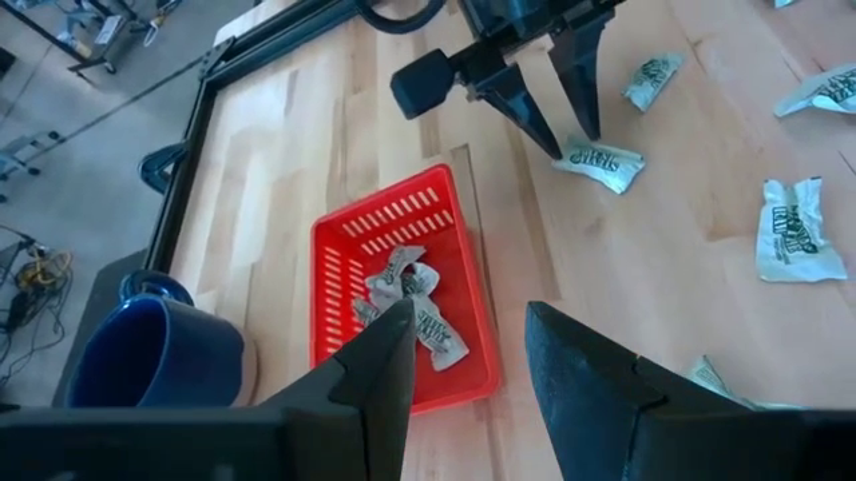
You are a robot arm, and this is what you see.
Query: Would you need to add to the dark blue mug's x-coordinate to reach the centre's x?
Result: yes
Query: Counting pixel columns from the left edge, does the dark blue mug come before the middle column?
Result: yes
